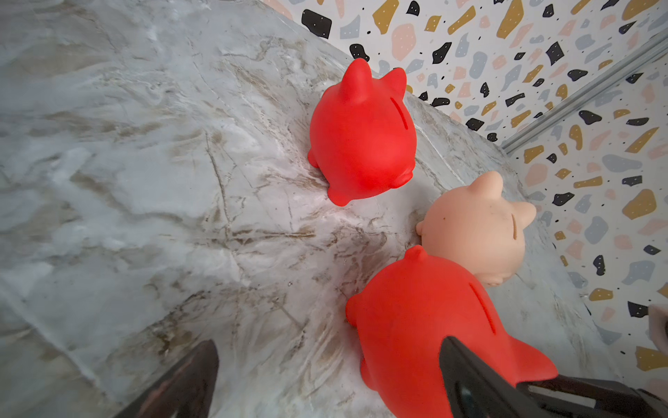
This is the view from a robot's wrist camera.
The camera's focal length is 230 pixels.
How much more must the gripper move forward for its fingers to be level with the peach-pink piggy bank? (in cm) Return JSON.
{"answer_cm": 14.8}
Is it a move to the right to line the TCP up with the peach-pink piggy bank? Return JSON.
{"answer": true}
